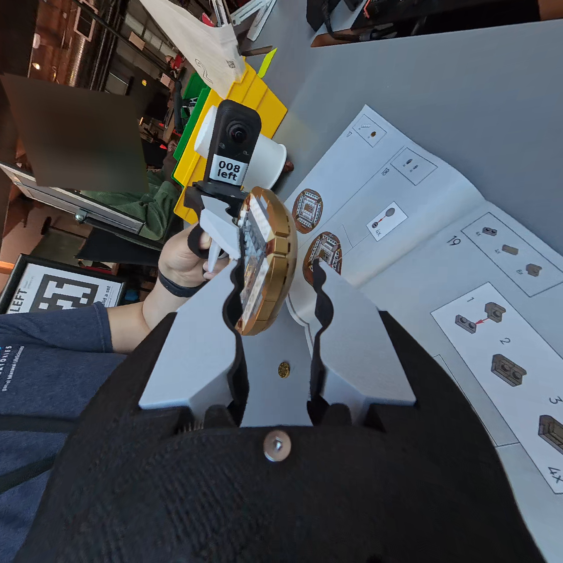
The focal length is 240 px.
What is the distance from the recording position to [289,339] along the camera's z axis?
25.9cm

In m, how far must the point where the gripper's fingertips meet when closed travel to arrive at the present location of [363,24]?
0.39

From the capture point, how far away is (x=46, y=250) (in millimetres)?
4922

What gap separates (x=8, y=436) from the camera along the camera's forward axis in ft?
0.89

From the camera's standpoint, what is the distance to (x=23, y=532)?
23.4 cm

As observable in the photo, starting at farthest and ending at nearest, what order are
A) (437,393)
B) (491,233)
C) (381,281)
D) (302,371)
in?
(302,371)
(381,281)
(491,233)
(437,393)

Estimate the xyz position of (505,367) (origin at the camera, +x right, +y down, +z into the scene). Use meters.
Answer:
(0.119, 0.045, 0.125)

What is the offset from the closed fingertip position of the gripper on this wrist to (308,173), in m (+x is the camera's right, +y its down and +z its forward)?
(0.038, -0.134, 0.170)

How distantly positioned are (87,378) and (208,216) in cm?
32.9

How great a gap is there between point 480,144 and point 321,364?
7.86 inches

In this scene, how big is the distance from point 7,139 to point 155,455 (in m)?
6.15

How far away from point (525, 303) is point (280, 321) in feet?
0.68

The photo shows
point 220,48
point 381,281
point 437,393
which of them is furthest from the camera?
point 220,48

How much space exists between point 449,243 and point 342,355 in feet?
0.45

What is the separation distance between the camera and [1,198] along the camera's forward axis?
406.5 cm

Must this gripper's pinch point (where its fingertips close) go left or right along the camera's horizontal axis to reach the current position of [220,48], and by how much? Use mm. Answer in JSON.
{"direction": "left", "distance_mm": 83}

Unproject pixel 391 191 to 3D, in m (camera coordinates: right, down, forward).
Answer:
(0.091, -0.075, 0.195)

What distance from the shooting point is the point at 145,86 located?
15.695 feet

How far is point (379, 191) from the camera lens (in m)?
0.21

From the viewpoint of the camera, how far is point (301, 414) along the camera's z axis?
0.717 feet

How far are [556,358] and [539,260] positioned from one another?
5.0cm

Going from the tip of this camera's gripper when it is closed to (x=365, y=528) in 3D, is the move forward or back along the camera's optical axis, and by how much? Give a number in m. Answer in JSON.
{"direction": "back", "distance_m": 0.113}

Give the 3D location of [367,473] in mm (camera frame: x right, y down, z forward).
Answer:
(17, 37, 46)

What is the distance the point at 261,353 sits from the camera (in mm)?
290

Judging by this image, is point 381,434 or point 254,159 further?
point 254,159

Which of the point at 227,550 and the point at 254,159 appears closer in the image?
the point at 227,550

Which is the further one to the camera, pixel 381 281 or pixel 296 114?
pixel 296 114
